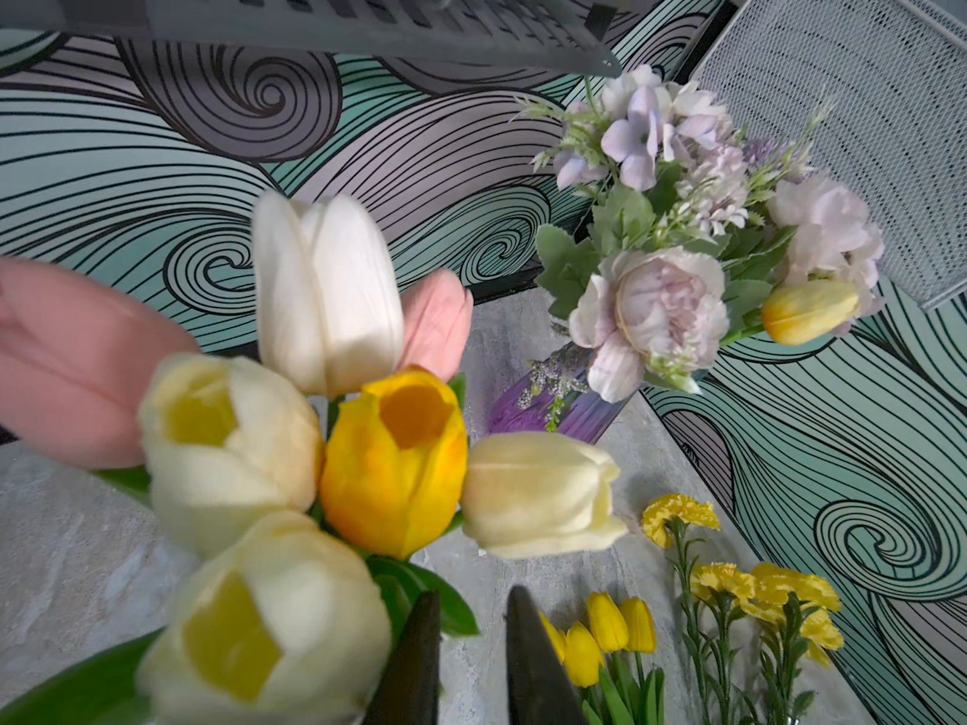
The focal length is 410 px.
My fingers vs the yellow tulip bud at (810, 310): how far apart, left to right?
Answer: 0.193 m to the right
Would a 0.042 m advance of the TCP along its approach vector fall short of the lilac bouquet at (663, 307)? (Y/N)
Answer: Y
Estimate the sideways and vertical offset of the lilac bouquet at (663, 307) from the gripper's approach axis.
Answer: 0.078 m to the right, 0.034 m up
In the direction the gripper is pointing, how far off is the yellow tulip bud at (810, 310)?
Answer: approximately 0.159 m
